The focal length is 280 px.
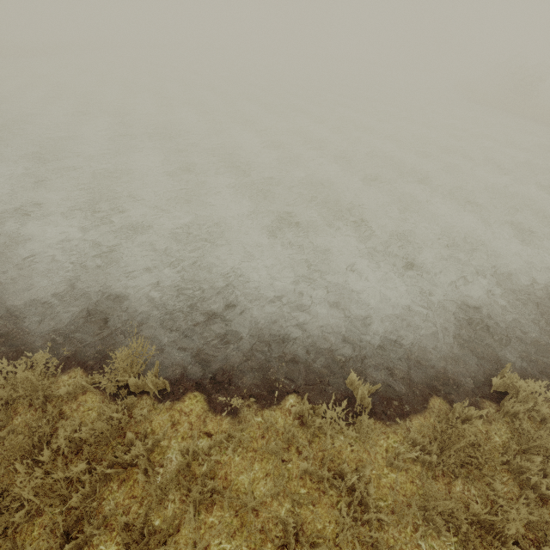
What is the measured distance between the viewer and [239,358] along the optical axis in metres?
4.47

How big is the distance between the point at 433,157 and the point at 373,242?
942 cm

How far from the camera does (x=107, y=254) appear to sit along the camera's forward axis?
6.39 metres

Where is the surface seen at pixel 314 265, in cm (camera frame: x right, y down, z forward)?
(96, -22, 660)

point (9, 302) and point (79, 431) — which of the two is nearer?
point (79, 431)

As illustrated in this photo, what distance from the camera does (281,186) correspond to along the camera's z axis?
9992 millimetres

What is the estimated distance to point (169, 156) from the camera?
11.5 metres

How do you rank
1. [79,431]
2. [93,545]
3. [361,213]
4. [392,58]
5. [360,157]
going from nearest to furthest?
[93,545], [79,431], [361,213], [360,157], [392,58]

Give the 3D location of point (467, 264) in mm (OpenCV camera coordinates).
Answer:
(4897, -273, 6980)

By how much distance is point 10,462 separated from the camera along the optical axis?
9.53 ft

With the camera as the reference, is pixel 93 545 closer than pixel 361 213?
Yes

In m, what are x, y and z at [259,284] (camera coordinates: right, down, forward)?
(-0.32, 0.21, 5.93)

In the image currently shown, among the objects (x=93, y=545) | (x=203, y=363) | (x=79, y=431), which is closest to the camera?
(x=93, y=545)

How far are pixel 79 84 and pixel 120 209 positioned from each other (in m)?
22.9

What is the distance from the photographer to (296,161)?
39.4 ft

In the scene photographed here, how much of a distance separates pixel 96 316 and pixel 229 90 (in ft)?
91.0

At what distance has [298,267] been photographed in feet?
21.3

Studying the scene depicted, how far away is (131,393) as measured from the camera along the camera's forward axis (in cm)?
392

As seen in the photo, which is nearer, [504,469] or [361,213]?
[504,469]
